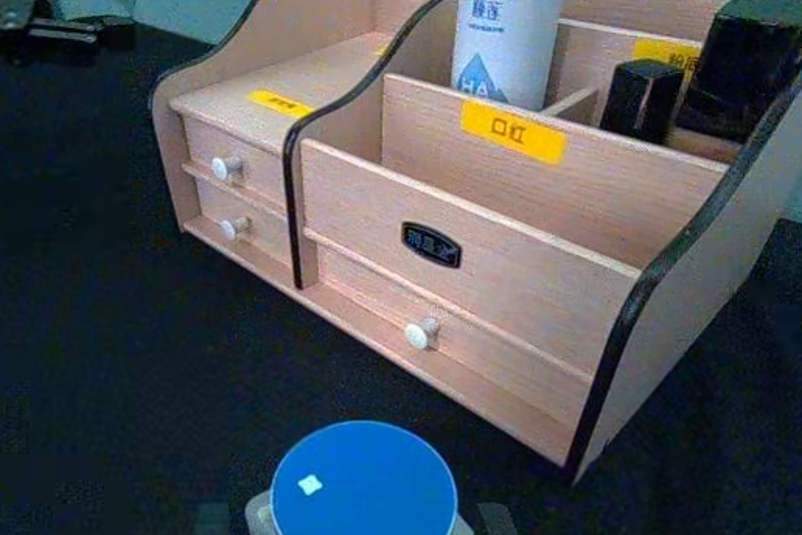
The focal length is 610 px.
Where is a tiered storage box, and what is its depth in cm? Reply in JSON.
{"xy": [484, 254], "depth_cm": 22.9}
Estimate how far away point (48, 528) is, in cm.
23.5
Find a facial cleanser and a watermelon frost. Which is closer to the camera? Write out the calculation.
Facial cleanser: pixel (507, 20), depth ≈ 25.4 cm
Watermelon frost: pixel (362, 501), depth ≈ 17.9 cm
Depths: 17.9 < 25.4
Answer: watermelon frost
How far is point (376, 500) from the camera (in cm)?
17.9
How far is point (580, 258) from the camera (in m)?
0.200
